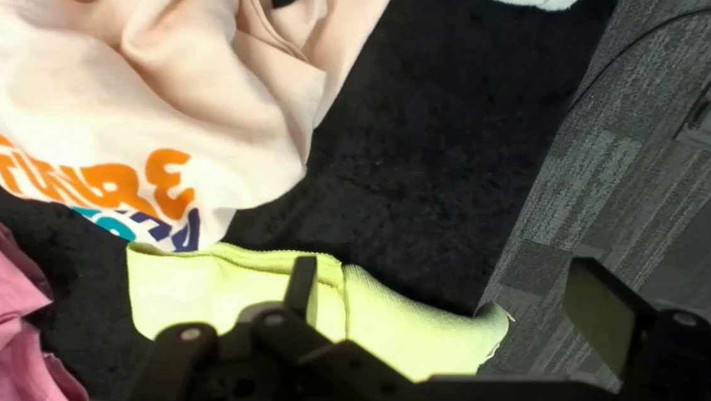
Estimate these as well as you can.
Weighing the bright yellow towel at (405, 333) against the peach shirt at (138, 91) for camera distance, the nearer is the peach shirt.
In this image, the depth of pixel (523, 230) is roughly 135 cm.
Pixel (670, 199) appears at a camera distance of 128 cm.
Between pixel (135, 270) and pixel (661, 266), the nearer to the camera turns out to be pixel (135, 270).
The 3D distance between pixel (435, 126) and the bright yellow towel at (405, 333) comes to 15 cm.
Pixel (570, 387) has a depth from the camera of 9 cm.
Pixel (570, 387) and the peach shirt at (138, 91) sit about 19 cm from each other.
